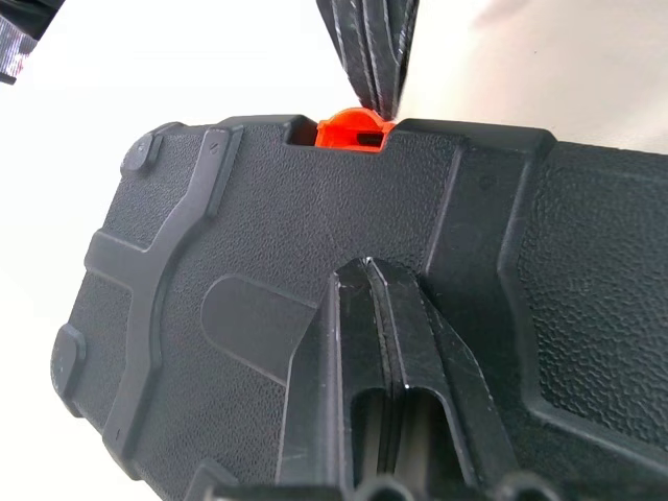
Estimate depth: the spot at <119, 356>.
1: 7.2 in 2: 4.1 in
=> 1
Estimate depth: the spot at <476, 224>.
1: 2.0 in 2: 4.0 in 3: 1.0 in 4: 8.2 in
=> 2
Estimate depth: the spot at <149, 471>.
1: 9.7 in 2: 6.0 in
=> 2
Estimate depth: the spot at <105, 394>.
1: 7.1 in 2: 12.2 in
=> 1
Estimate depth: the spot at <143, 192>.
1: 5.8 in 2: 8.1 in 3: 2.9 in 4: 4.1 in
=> 2
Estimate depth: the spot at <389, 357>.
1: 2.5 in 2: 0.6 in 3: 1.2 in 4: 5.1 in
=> 1
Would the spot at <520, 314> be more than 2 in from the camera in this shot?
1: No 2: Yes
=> 2
